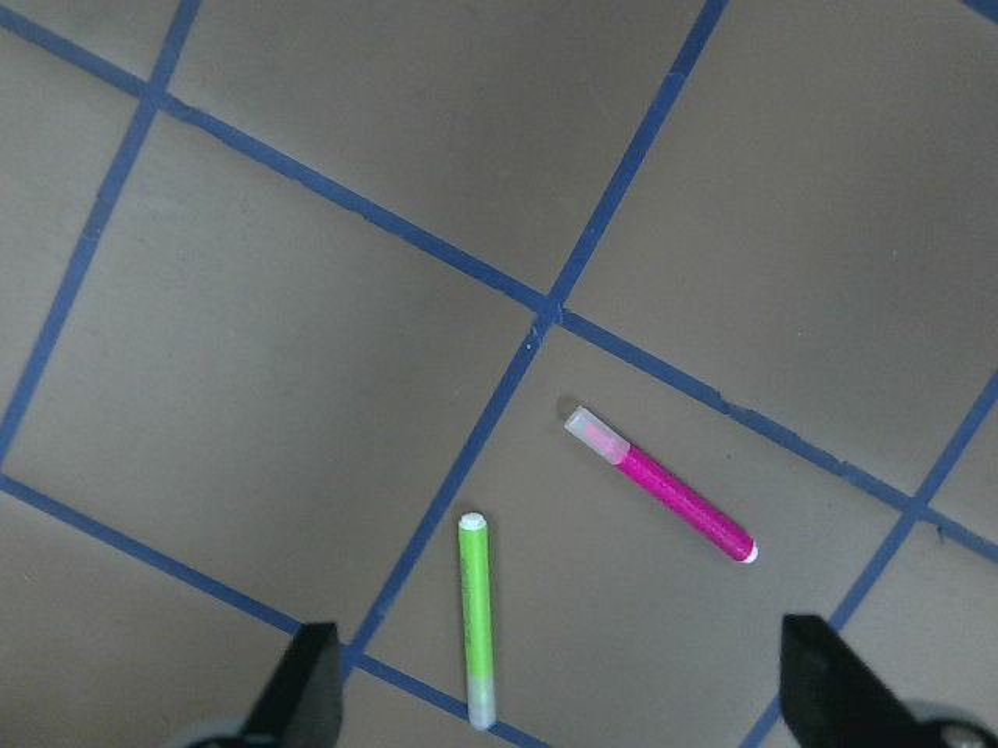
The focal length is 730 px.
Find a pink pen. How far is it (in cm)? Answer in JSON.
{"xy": [583, 424], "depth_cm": 39.8}
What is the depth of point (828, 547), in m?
0.417
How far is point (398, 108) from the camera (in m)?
0.378
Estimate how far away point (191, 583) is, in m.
0.432
